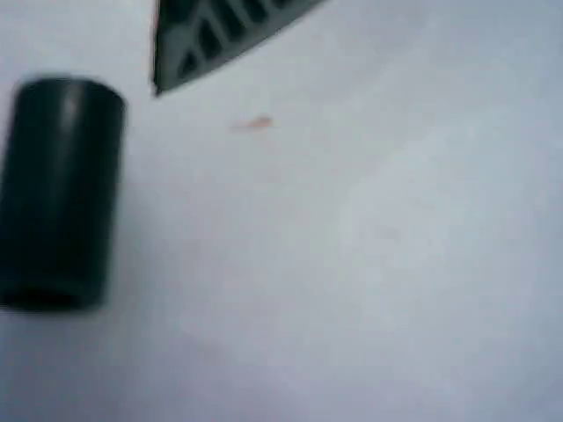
depth of the spot at pixel <277, 46> -> 15.3 centimeters.
The spot at pixel <226, 80> — depth? -> 15.6 centimeters.
